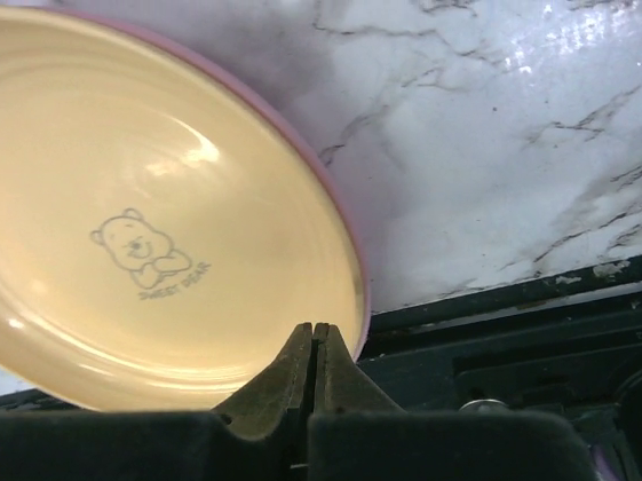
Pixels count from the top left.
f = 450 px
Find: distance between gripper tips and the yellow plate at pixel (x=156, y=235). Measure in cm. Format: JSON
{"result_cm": 9.0}
